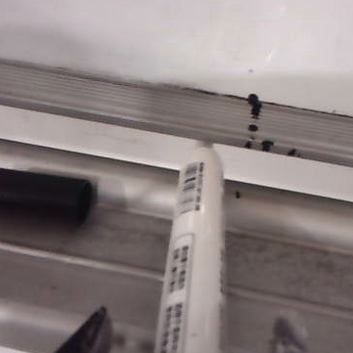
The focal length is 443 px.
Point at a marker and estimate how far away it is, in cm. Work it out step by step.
Location: (190, 280)
Endpoints: (166, 264), (223, 266)
Size in pixels = √((223 − 166)² + (266 − 264)²) = 57 px
True size ≈ 1.4 cm
Distance = focal length × true size / size in pixels = 443 × 1.4 / 57 = 10.9 cm
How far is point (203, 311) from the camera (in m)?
0.10
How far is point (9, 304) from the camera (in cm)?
11.9
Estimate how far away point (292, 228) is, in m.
0.15
